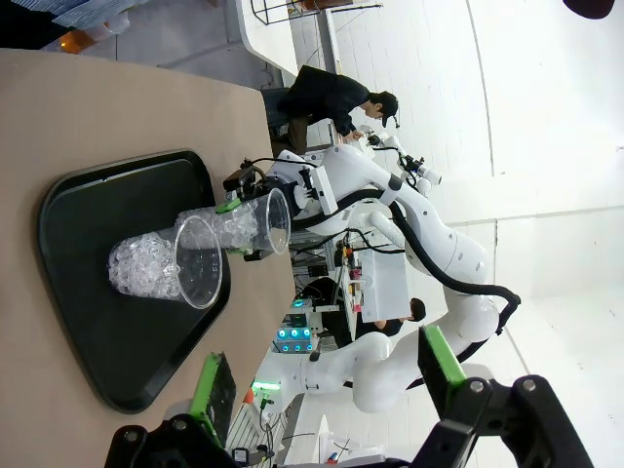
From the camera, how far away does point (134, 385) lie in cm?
35.3

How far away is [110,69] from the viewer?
0.323m

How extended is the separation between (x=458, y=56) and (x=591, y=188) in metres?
2.335

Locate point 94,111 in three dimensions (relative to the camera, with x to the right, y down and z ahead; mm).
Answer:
(-247, -155, 307)

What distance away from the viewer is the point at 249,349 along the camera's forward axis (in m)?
0.690

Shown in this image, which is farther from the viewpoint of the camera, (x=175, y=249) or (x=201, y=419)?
(x=175, y=249)

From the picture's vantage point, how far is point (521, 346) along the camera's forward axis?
3.335 metres

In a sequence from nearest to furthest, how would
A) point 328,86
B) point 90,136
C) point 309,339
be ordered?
point 90,136 < point 328,86 < point 309,339

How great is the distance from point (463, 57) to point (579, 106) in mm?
1583

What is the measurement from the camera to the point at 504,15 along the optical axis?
3.050 m

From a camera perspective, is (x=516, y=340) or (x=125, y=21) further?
(x=516, y=340)

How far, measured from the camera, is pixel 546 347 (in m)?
3.152

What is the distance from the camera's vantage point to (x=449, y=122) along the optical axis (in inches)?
146.12

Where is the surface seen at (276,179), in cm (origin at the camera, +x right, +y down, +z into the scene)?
(-7.4, -12.3, 57.7)

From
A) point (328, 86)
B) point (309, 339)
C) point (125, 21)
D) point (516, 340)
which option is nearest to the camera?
point (125, 21)

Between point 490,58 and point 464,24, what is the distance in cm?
49.7

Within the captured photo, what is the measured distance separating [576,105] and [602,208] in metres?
1.351

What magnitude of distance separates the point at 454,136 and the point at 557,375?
2.833 meters

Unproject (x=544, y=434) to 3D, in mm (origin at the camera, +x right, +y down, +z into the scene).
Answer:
(62, 50, 74)

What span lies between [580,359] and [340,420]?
8.259 ft

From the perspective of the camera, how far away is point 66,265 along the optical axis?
0.277 metres

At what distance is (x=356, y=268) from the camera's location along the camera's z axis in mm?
2921
